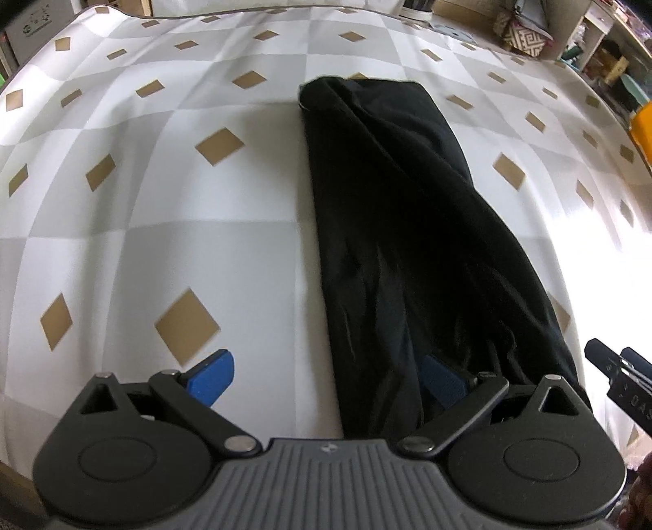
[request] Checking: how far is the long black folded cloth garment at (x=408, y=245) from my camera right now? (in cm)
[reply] 24.5
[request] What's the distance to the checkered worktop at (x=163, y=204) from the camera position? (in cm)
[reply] 25.3
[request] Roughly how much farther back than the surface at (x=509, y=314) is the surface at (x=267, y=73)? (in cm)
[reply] 17.5
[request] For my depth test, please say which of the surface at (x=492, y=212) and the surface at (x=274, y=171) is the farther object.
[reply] surface at (x=274, y=171)
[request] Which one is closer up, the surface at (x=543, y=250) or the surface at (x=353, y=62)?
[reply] surface at (x=543, y=250)
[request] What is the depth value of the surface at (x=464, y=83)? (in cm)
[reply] 45.5
